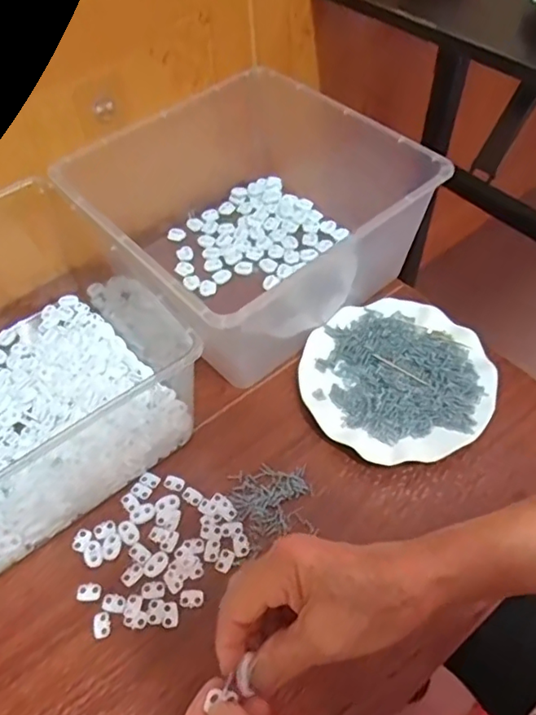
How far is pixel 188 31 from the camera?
61.3cm

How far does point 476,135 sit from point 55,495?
2.367 ft

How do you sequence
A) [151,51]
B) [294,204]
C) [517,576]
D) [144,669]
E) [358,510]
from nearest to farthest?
[517,576] → [144,669] → [358,510] → [151,51] → [294,204]

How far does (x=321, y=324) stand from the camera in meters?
0.600

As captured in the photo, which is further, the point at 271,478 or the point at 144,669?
the point at 271,478

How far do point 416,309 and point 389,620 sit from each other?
0.383 m

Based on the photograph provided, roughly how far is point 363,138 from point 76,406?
1.359 ft

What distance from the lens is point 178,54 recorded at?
2.056 feet

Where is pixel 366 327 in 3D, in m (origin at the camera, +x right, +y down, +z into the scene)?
(0.102, -0.031, 0.582)

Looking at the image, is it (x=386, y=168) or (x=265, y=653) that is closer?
(x=265, y=653)

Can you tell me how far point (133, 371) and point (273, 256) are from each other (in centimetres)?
23.2

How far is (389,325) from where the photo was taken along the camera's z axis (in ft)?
1.928

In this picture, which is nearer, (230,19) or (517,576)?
(517,576)

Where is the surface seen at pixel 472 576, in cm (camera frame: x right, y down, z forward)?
(10.6, 11.3, 29.0)

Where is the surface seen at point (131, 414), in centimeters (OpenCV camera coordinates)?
(-13.1, 5.4, 53.9)

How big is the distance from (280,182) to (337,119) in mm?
137

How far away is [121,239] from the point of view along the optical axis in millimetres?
517

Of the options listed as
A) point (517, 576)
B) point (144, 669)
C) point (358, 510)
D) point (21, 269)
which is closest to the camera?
point (517, 576)

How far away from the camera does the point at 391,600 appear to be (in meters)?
0.284

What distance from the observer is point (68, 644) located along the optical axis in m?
0.444

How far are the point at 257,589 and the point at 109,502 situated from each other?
250mm

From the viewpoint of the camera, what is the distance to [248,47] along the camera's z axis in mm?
692

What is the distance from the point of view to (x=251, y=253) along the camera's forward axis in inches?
27.26
